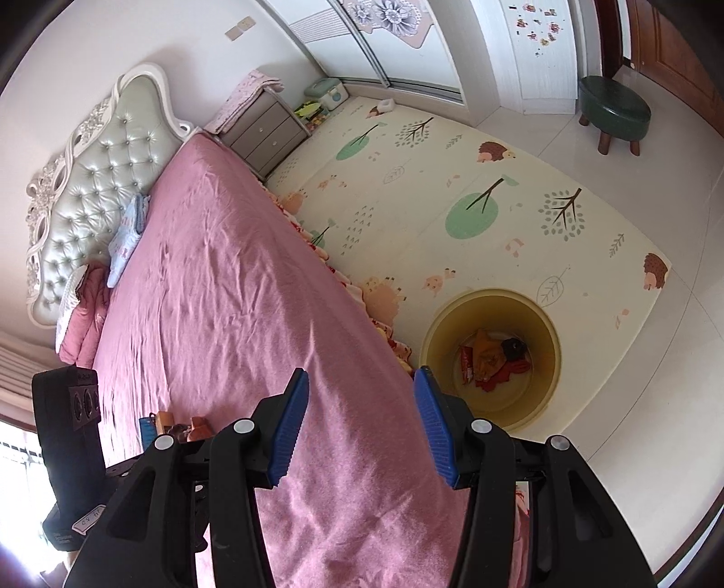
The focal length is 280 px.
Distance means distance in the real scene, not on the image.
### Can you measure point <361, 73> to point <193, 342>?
164.7 centimeters

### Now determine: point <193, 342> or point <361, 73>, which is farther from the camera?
point <361, 73>

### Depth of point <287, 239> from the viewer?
64.9 centimeters

